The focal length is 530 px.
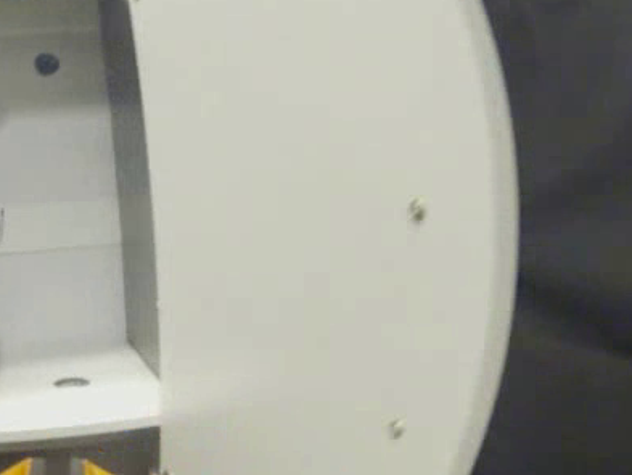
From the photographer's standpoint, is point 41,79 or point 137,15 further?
point 41,79

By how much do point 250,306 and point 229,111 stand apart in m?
0.139

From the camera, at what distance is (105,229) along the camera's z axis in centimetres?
69.9

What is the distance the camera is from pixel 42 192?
64.9cm

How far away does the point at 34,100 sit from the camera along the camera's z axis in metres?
0.636

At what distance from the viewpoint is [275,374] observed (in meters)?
0.300

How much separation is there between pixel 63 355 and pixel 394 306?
22.09 inches

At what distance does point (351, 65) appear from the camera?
22.2cm

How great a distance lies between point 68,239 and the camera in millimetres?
672

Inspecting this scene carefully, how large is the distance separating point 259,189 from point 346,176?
0.082 m

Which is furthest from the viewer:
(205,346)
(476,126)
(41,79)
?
(41,79)

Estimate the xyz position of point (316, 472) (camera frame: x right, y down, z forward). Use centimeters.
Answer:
(1.2, 14.1, 26.4)

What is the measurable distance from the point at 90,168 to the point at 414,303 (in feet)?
2.000

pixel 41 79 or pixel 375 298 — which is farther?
pixel 41 79

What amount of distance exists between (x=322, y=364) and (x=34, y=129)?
0.592 m

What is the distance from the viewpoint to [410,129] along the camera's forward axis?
19.9 centimetres

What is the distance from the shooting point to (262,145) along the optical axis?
29.5 centimetres

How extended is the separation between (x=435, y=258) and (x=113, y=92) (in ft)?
1.980

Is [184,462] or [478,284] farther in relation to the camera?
[184,462]

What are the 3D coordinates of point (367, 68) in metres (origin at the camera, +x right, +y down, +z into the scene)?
(0.027, -0.078, 0.213)

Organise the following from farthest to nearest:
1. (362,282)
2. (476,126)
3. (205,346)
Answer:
(205,346)
(362,282)
(476,126)

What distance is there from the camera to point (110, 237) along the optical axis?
2.309ft

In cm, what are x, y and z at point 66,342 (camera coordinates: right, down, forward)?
(-34.7, 17.5, 67.5)
